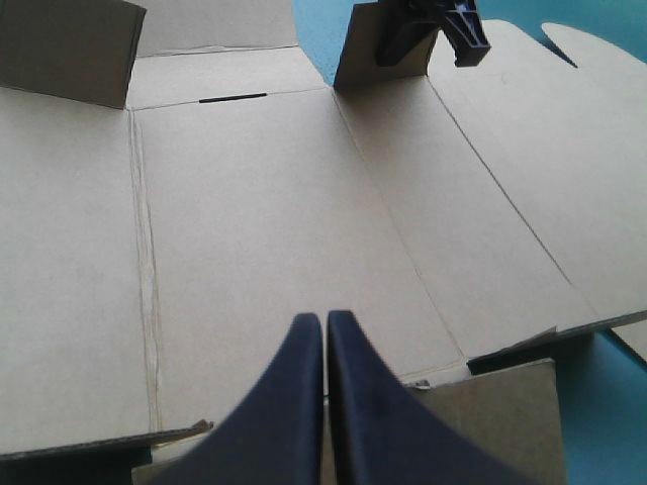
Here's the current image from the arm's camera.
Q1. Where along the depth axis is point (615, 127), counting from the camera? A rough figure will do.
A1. 0.49 m

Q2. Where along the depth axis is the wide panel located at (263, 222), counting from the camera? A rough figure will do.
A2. 0.36 m

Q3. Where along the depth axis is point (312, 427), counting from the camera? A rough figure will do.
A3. 0.07 m

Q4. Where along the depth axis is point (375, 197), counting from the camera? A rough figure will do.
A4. 0.39 m

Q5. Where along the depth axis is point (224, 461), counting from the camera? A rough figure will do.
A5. 0.06 m

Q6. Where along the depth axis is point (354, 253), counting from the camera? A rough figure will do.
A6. 0.35 m

